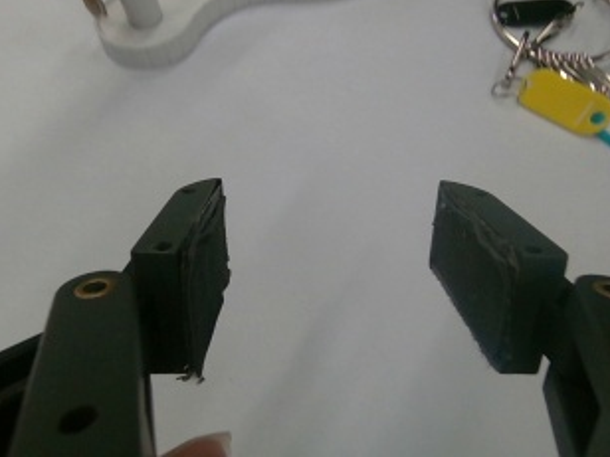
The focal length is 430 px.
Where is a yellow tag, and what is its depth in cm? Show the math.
Position in the image: (555, 95)
Edges: (525, 81), (608, 123)
Size in the image = sqrt((608 - 525)^2 + (123 - 81)^2) = 93 px
Actual size: about 4.7 cm
Depth = focal length * actual size / size in the image = 430 * 4.7 / 93 = 21.7 cm
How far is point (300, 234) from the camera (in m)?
0.203
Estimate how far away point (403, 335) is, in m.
0.183
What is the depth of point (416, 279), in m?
0.194
